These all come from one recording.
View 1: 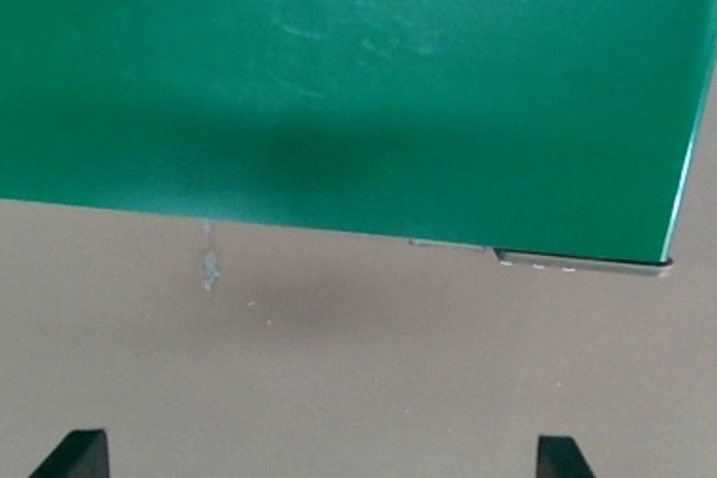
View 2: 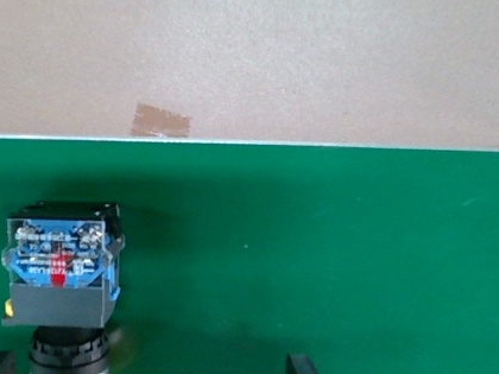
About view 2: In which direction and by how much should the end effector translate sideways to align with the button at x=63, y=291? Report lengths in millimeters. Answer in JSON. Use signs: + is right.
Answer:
{"right_mm": -29}
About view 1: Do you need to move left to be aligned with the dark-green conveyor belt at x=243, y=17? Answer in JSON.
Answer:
{"result": true}
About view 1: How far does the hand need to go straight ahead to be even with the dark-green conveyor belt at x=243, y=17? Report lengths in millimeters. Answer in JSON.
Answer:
{"result_mm": 132}
